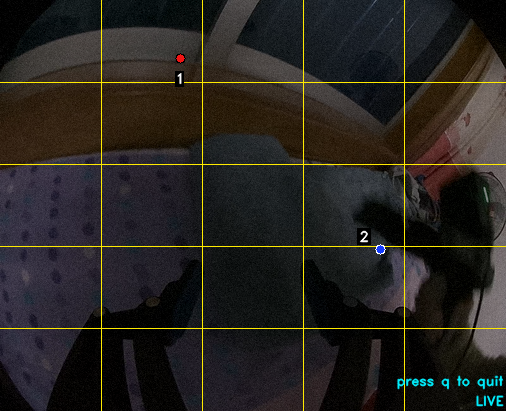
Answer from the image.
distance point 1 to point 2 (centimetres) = 44.3
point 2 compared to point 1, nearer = point 1
